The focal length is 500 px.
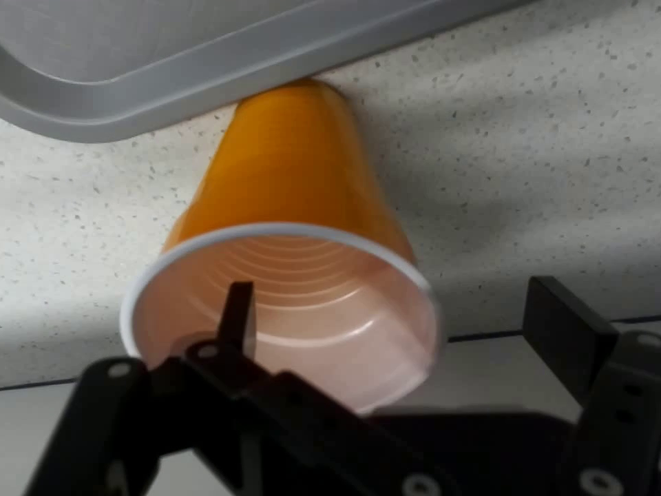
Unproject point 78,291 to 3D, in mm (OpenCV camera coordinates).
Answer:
(-157, 27, 302)

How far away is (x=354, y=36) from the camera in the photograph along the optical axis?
0.185m

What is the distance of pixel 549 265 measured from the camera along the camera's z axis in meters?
0.298

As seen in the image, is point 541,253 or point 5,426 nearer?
point 541,253

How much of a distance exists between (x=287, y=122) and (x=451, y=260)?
6.16 inches

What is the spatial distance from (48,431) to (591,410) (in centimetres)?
37.0

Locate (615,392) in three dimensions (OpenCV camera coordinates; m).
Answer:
(0.049, 0.025, 0.091)

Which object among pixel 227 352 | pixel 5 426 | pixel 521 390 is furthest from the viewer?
pixel 5 426

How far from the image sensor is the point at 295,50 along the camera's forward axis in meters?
0.189

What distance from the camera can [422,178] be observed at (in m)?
0.252

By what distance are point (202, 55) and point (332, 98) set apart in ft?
0.180

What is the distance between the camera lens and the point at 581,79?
220mm

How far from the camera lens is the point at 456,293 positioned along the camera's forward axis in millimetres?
313

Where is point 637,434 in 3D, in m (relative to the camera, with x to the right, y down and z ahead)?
(0.047, 0.029, 0.081)

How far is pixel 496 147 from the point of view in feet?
0.794

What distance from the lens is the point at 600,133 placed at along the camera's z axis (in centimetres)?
23.9

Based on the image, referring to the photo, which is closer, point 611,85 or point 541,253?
point 611,85

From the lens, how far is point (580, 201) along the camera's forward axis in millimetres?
266

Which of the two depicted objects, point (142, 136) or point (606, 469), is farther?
point (142, 136)

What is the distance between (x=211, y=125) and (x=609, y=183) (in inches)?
7.75

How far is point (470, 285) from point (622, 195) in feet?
0.300

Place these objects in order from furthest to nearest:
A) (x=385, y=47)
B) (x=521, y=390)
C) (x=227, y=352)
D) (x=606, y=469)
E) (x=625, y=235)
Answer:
(x=521, y=390), (x=625, y=235), (x=385, y=47), (x=227, y=352), (x=606, y=469)
